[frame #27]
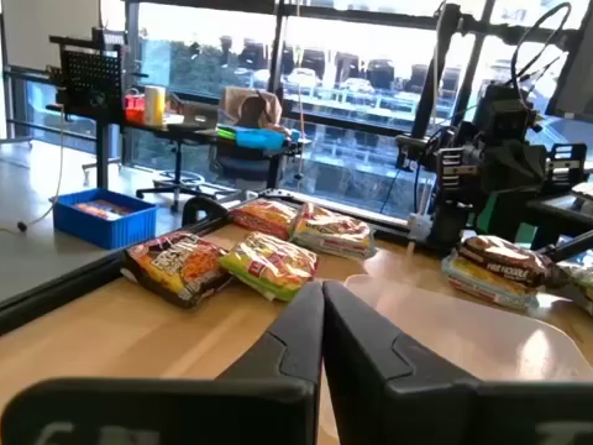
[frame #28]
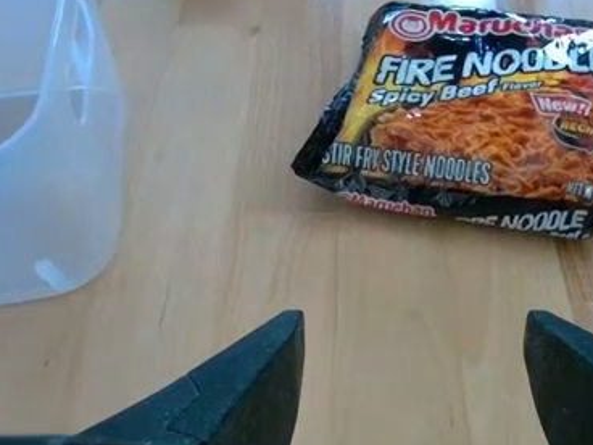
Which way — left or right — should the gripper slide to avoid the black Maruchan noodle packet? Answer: left
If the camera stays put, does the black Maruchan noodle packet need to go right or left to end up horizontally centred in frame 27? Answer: right
